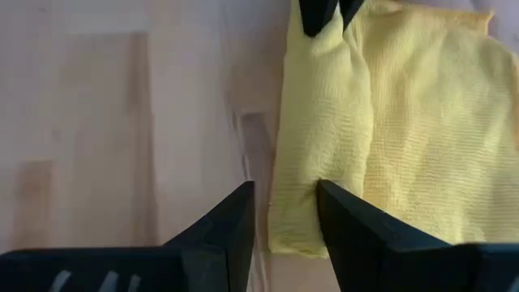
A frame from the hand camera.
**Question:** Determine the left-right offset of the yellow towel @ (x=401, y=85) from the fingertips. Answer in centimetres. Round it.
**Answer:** right: 7 cm

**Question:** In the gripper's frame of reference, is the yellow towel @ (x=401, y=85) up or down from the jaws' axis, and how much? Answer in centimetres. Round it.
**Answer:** up: 4 cm

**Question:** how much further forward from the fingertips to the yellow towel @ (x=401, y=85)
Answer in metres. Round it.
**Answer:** approx. 0.05 m

